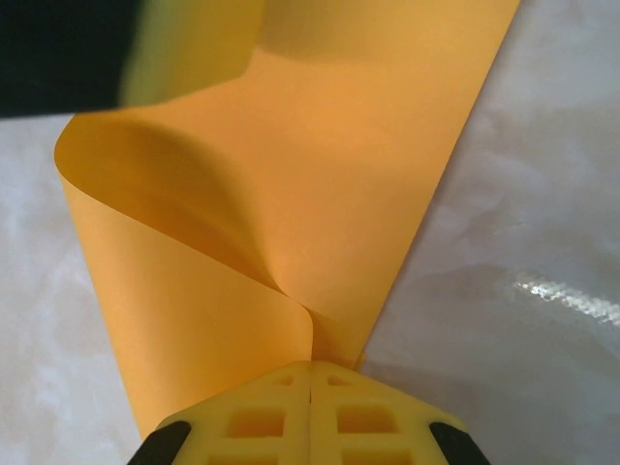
**Question:** Let me know the depth of the spot at (x=28, y=243).
**Answer:** ~12.3 cm

**Question:** Which sits further from the lens, the spot at (x=155, y=303) or the spot at (x=493, y=65)?
**Answer:** The spot at (x=155, y=303)

**Question:** In terms of depth, which comes first from the camera: the spot at (x=63, y=363) or the spot at (x=328, y=278)?
**Answer:** The spot at (x=328, y=278)

